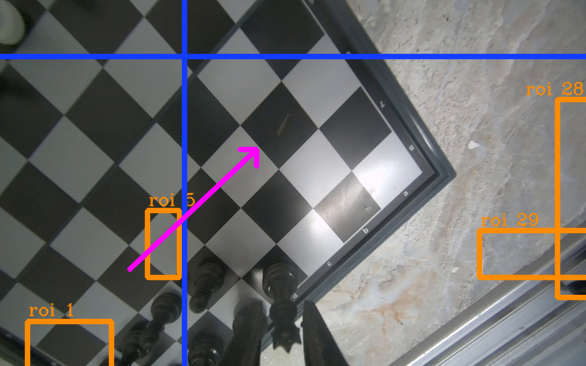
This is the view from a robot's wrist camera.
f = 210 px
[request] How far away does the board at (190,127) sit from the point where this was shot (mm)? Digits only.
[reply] 98
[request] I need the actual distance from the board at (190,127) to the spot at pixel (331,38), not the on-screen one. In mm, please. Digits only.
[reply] 77
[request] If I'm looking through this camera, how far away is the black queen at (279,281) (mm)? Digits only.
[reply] 107
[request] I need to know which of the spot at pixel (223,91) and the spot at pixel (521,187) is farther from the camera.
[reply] spot at pixel (521,187)
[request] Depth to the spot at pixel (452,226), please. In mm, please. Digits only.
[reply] 143
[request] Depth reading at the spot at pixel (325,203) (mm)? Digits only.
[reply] 111
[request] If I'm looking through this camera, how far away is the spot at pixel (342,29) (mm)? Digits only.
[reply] 94
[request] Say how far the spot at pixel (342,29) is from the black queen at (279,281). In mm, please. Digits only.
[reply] 118
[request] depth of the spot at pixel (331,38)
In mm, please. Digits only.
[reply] 95
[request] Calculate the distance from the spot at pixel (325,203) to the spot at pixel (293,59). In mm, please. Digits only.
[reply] 68
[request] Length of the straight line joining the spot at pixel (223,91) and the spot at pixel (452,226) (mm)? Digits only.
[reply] 168
